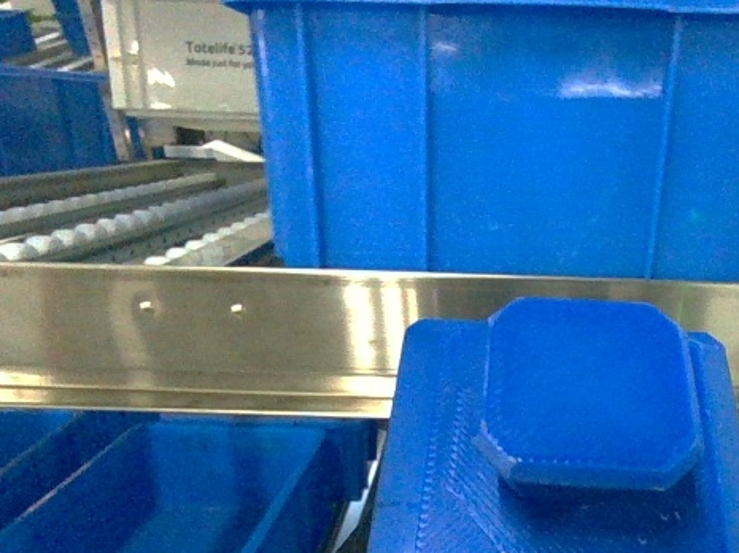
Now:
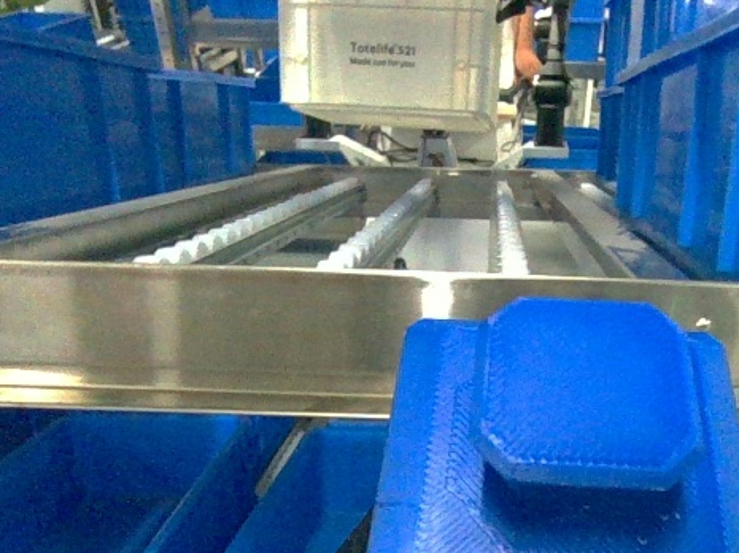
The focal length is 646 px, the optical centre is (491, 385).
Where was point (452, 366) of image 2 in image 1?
moved
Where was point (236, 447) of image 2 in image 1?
[62, 437]
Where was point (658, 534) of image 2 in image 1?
on the gripper
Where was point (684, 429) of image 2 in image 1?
on the gripper
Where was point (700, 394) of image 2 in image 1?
on the gripper
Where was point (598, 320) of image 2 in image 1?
on the gripper
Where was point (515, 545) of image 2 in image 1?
moved
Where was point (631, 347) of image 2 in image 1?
on the gripper
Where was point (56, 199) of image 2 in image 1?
out of view
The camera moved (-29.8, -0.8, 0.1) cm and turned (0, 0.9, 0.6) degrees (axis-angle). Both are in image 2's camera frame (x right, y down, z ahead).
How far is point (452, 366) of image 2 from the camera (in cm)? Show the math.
Match in image 1: it moved, so can't triangulate
Depth by eye ≈ 7.5 cm
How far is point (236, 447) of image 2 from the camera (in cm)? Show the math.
Match in image 1: (62, 437)
Lens distortion: small
Without the rotation = (62, 437) rotated by (0, -0.9, -0.6) degrees = (48, 442)
Parallax in x = 48 - 236 = -188 px
Pixels from centre = 48 - 491 = -443 px
Depth = (focal length * move right - pixels from centre * move ahead) / parallax = (646 * (-29.8) - (-443) * 0.1) / (-188) = (-19250.8 - (-44.3)) / (-188) = -19206.5 / (-188) = 102.2 cm
